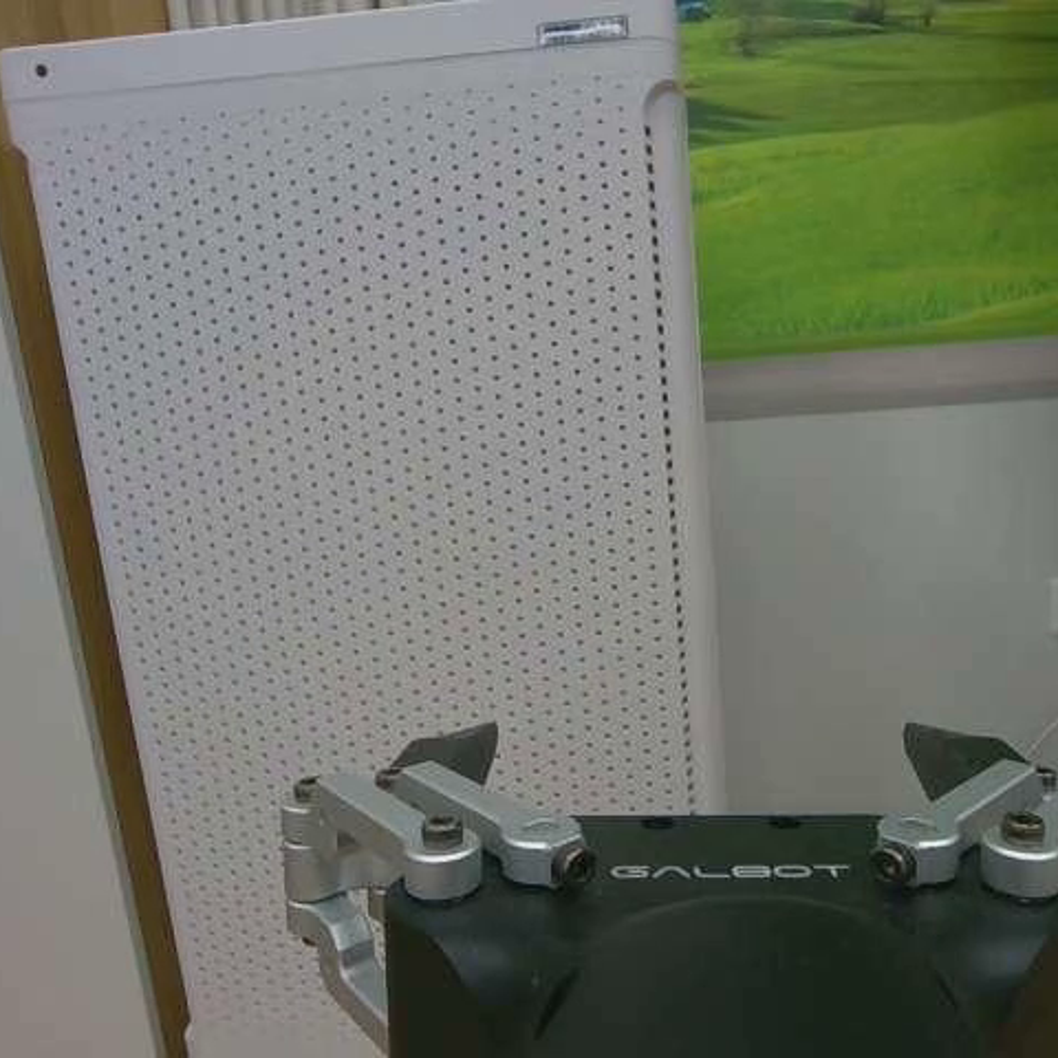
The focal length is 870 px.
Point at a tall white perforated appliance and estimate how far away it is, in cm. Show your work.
Position in the image: (393, 532)
Edges: (103, 552), (701, 490)
Size in pixels = sqrt((701 - 103)**2 + (552 - 490)**2) = 601 px
Actual size ~ 54.2 cm
Depth = focal length * actual size / size in pixels = 870 * 54.2 / 601 = 78.5 cm
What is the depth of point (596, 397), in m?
0.718
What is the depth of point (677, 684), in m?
0.764
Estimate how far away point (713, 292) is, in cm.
118.1
